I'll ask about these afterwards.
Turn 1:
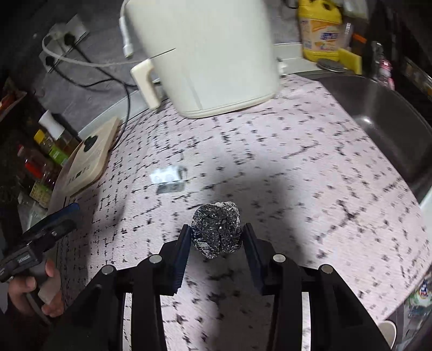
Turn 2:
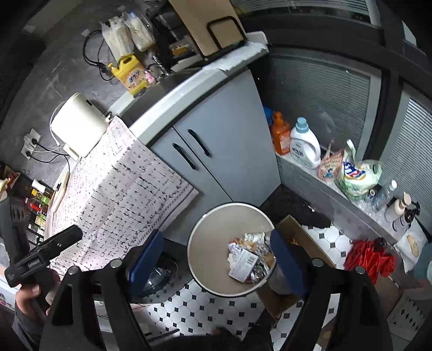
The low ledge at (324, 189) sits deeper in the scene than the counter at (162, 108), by 287 mm.
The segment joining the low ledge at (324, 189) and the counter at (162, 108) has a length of 765 mm.
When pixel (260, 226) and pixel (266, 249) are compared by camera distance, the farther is pixel (266, 249).
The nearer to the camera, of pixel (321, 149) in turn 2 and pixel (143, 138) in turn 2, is pixel (143, 138) in turn 2.
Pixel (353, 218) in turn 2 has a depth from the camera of 604 mm.
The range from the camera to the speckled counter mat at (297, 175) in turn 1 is 169 mm.
